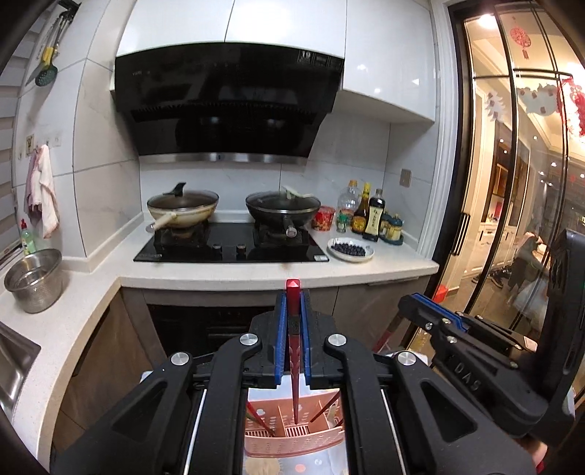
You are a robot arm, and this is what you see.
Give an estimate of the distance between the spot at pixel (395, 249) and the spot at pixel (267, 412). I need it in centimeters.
97 cm
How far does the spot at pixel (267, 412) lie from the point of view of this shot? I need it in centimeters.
26 cm
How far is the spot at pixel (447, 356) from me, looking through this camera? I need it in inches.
3 in
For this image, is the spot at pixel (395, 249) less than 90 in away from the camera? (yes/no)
yes
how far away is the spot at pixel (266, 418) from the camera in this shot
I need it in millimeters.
272 mm
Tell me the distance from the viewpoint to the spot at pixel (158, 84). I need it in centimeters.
58 cm
